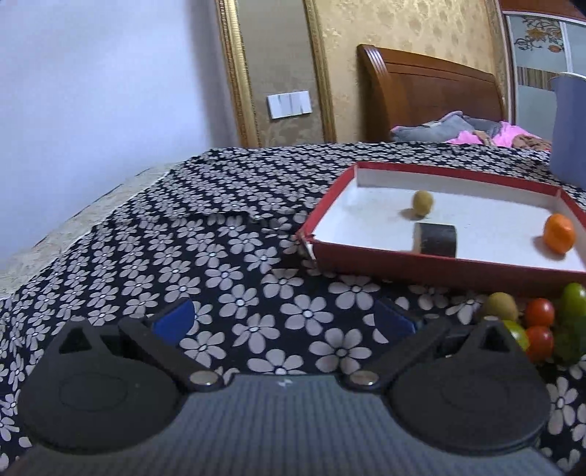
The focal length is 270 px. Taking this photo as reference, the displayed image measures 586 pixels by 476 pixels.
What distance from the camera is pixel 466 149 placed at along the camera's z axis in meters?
0.481

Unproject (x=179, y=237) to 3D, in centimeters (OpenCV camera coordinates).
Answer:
(-13.2, 0.5, 32.4)

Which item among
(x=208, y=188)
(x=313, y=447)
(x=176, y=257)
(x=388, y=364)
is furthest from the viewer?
(x=208, y=188)

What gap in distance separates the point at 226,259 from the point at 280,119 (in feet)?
2.687

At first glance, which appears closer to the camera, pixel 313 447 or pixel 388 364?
pixel 313 447

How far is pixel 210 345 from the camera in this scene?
0.170 metres

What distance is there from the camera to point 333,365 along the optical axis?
0.496ft

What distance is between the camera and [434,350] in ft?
0.242

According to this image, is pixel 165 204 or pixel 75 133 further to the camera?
pixel 75 133

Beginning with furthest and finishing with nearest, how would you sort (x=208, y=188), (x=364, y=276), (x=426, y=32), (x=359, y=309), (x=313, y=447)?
(x=426, y=32)
(x=208, y=188)
(x=364, y=276)
(x=359, y=309)
(x=313, y=447)

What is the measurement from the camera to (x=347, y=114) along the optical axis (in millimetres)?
1117

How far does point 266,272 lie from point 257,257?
27 millimetres

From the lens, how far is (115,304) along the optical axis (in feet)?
0.723

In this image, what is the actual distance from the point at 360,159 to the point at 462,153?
237 millimetres

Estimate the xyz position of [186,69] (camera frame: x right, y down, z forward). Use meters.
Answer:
(-0.351, -0.582, 0.797)

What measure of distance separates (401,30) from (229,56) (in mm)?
1042

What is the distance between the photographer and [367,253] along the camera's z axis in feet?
0.620

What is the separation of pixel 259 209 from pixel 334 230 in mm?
129

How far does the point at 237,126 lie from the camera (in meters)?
0.885

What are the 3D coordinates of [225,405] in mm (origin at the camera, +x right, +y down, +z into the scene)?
(-13, 39, 52)

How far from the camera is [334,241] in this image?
256 mm

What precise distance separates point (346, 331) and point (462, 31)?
7.902 feet

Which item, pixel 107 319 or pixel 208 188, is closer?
pixel 107 319
